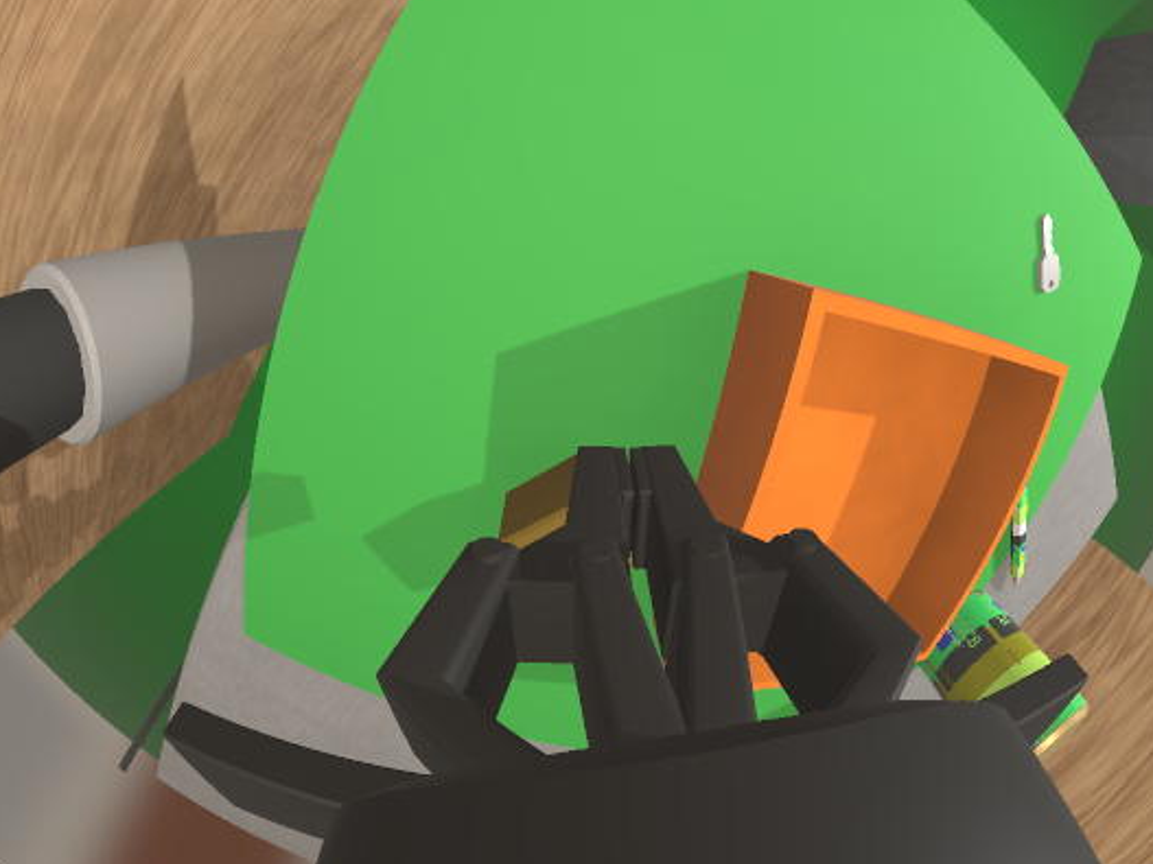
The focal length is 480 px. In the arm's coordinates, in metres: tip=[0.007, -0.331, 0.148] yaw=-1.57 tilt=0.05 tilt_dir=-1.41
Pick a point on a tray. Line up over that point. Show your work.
Tray: at (876, 442)
Where the gripper would land: (601, 388)
Error right in the picture ≈ 0.115 m
Error up in the picture ≈ -0.025 m
Picture right, in the arm's axes = (cos(yaw), sin(yaw)) = (cos(-1.57), sin(-1.57)) = (0.001, -1.000)
Picture up, in the arm's axes = (-sin(yaw), cos(yaw)) = (1.000, 0.001)
Move = error right · picture right + error up · picture up = 0.115 · (0.001, -1.000) + (-0.025) · (1.000, 0.001) = (-0.025, -0.115) m
Target = tip + move = (0.007, -0.331) + (-0.025, -0.115) = (-0.018, -0.446) m
Distance to move = √((-0.025)² + (-0.115)²) = 0.118 m
Already lined up (within 0.02 m)? 0.118 ≥ 0.02, so no
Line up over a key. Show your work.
Key: at (1046, 259)
Where the gripper would land: (601, 388)
Error right in the picture ≈ 0.218 m
Error up in the picture ≈ 0.062 m
Picture right, in the arm's axes = (cos(yaw), sin(yaw)) = (cos(-1.57), sin(-1.57)) = (0.001, -1.000)
Picture up, in the arm's axes = (-sin(yaw), cos(yaw)) = (1.000, 0.001)
Move = error right · picture right + error up · picture up = 0.218 · (0.001, -1.000) + 0.062 · (1.000, 0.001) = (0.062, -0.218) m
Target = tip + move = (0.007, -0.331) + (0.062, -0.218) = (0.069, -0.549) m
Distance to move = √(0.062² + (-0.218)²) = 0.227 m
Already lined up (within 0.02 m)? 0.227 ≥ 0.02, so no
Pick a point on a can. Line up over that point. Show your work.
Can: at (992, 663)
Where the gripper would land: (601, 388)
Error right in the picture ≈ 0.219 m
Error up in the picture ≈ -0.149 m
Picture right, in the arm's axes = (cos(yaw), sin(yaw)) = (cos(-1.57), sin(-1.57)) = (0.001, -1.000)
Picture up, in the arm's axes = (-sin(yaw), cos(yaw)) = (1.000, 0.001)
Move = error right · picture right + error up · picture up = 0.219 · (0.001, -1.000) + (-0.149) · (1.000, 0.001) = (-0.149, -0.219) m
Target = tip + move = (0.007, -0.331) + (-0.149, -0.219) = (-0.142, -0.550) m
Distance to move = √((-0.149)² + (-0.219)²) = 0.265 m
Already lined up (within 0.02 m)? 0.265 ≥ 0.02, so no
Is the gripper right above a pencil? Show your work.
Pencil: at (1018, 539)
Where the gripper would land: (601, 388)
Error right in the picture ≈ 0.260 m
Error up in the picture ≈ -0.101 m
Picture right, in the arm's axes = (cos(yaw), sin(yaw)) = (cos(-1.57), sin(-1.57)) = (0.001, -1.000)
Picture up, in the arm's axes = (-sin(yaw), cos(yaw)) = (1.000, 0.001)
Move = error right · picture right + error up · picture up = 0.260 · (0.001, -1.000) + (-0.101) · (1.000, 0.001) = (-0.101, -0.260) m
Target = tip + move = (0.007, -0.331) + (-0.101, -0.260) = (-0.094, -0.591) m
Distance to move = √((-0.101)² + (-0.260)²) = 0.279 m
Lined up (within 0.02 m)? 0.279 ≥ 0.02, so no
